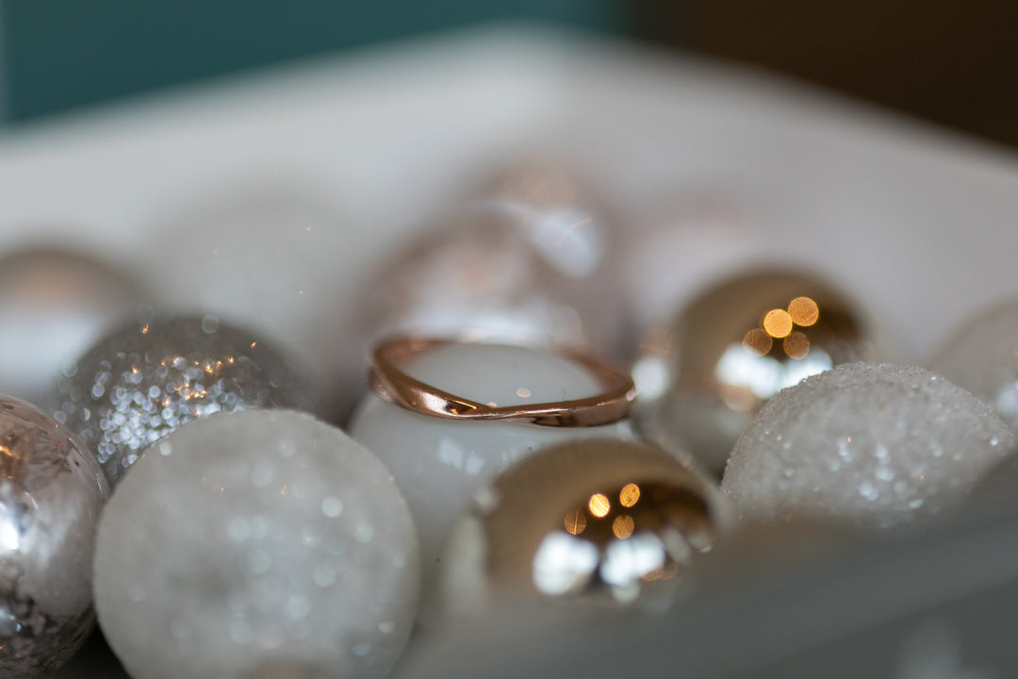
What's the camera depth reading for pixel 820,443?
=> Approx. 108 millimeters.
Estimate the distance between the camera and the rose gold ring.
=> Approx. 117 millimeters.
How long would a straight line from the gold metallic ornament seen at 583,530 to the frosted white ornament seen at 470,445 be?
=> Approx. 15 millimeters.
